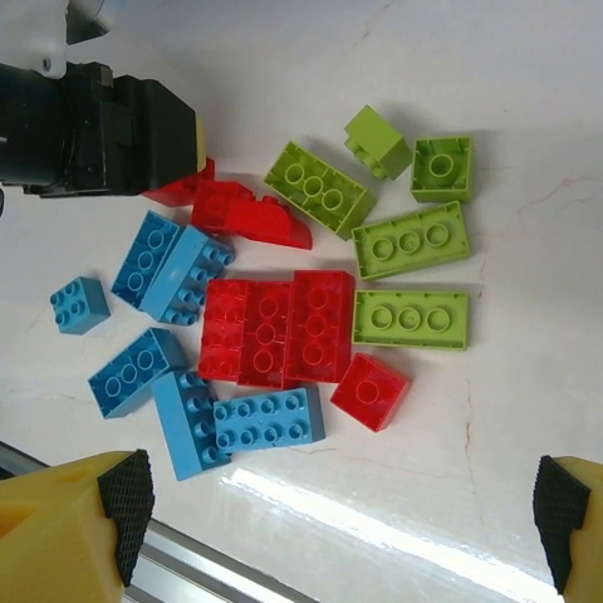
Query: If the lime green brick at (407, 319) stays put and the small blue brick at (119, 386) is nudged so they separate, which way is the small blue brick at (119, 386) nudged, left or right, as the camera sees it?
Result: left
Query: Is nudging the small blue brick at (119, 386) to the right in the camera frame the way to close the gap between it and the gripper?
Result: yes
